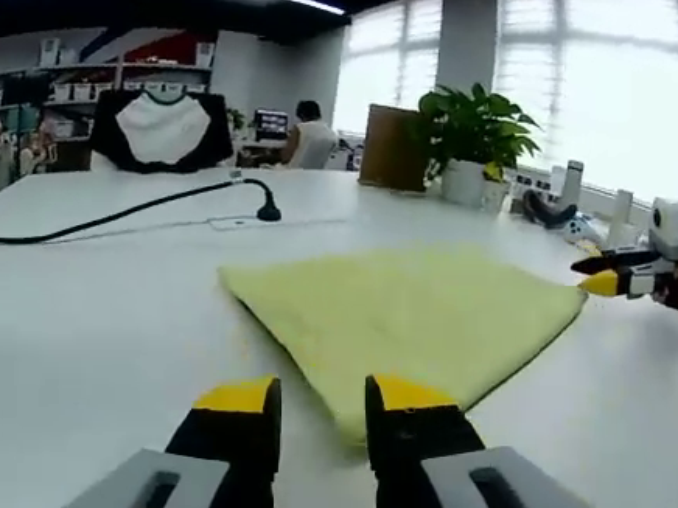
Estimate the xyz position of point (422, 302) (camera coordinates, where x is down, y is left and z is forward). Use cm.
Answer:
(4.3, -7.3, 27.9)

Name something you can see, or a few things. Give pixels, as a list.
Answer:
- white round table (5, 330)

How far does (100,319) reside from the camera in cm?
18.3

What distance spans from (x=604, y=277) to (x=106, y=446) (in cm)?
44.8

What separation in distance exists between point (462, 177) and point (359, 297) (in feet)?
2.40

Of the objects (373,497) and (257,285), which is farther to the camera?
(257,285)

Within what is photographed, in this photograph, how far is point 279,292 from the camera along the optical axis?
0.26 metres

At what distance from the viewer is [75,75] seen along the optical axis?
3.03 metres

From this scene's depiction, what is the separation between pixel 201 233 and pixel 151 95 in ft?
2.67

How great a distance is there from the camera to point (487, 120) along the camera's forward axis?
0.80 meters

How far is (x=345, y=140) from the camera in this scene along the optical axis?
3.71 metres

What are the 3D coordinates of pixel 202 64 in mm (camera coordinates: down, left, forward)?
(-2819, 2032, 3994)

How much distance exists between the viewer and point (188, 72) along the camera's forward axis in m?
3.97

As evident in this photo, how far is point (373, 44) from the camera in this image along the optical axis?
11.107 feet

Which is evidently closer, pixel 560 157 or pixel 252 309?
pixel 252 309

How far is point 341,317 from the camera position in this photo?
0.777 feet

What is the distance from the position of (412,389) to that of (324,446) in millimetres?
68

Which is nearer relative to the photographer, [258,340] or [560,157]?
[258,340]
